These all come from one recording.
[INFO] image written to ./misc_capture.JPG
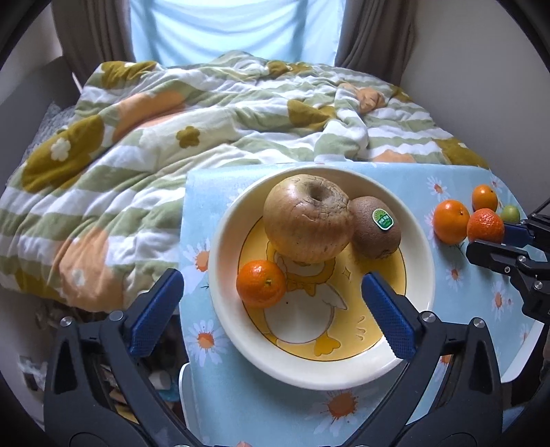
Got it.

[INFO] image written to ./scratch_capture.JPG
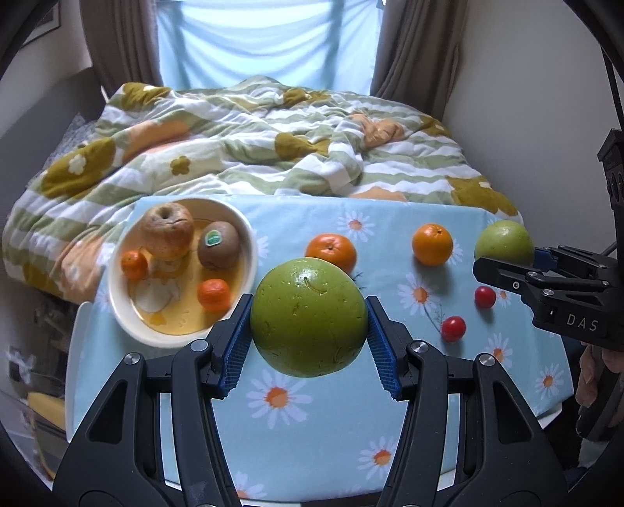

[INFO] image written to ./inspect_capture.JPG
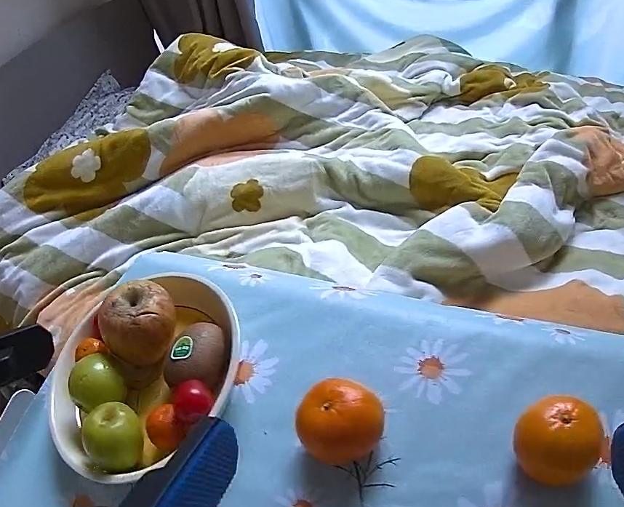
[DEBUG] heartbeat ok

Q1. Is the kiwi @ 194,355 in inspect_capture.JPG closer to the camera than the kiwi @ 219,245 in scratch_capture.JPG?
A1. No

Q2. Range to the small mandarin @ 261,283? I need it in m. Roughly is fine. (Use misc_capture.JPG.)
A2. 0.14m

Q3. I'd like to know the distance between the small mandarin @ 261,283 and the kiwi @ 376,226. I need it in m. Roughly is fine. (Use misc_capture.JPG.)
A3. 0.11m

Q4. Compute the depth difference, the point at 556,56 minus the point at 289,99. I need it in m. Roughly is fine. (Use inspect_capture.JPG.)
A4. 0.26m

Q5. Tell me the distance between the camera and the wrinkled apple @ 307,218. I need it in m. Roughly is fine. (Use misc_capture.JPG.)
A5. 0.13m

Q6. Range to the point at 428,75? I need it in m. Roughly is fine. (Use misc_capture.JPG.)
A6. 0.78m

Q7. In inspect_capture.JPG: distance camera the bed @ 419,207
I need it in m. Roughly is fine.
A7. 0.72m

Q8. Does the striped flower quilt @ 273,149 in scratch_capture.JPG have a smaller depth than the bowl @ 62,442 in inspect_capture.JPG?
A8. No

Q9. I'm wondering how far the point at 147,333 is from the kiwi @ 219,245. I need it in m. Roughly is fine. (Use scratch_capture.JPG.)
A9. 0.13m

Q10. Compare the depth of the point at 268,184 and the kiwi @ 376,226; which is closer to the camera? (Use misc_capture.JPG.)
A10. The kiwi @ 376,226

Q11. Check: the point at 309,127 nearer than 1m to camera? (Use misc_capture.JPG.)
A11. Yes

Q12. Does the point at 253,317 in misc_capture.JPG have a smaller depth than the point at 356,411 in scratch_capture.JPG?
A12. Yes

